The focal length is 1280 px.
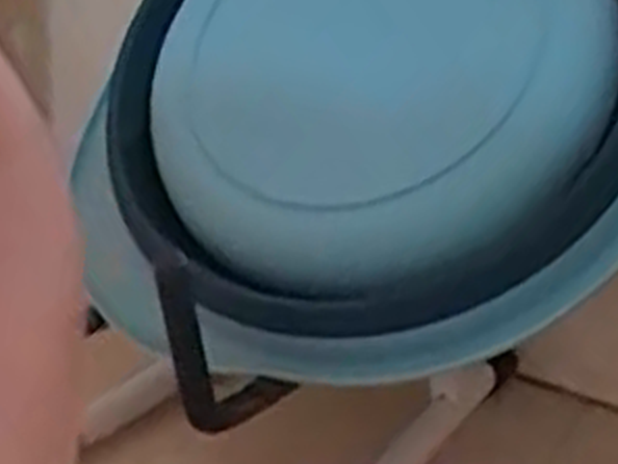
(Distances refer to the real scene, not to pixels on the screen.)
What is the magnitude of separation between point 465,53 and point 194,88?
0.160m

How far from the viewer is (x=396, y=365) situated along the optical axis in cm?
68.8

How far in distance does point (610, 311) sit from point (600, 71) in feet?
0.871

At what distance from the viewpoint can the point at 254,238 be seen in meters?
0.728

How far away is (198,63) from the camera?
0.768 meters

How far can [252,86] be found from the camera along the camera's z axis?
77.0 cm

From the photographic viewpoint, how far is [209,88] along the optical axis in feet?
2.496

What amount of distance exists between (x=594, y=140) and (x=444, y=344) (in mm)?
140

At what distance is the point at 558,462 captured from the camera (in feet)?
3.090

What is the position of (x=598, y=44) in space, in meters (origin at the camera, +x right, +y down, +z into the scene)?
(0.157, -0.101, 0.694)

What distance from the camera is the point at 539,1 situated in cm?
71.3

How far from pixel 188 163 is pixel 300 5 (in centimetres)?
12.6

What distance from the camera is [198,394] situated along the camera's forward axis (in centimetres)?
65.2

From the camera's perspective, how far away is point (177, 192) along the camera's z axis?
74.0 centimetres

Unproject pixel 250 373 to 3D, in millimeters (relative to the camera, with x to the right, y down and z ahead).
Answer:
(-32, 78, 700)

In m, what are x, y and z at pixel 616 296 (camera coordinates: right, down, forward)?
(0.219, 0.046, 0.903)
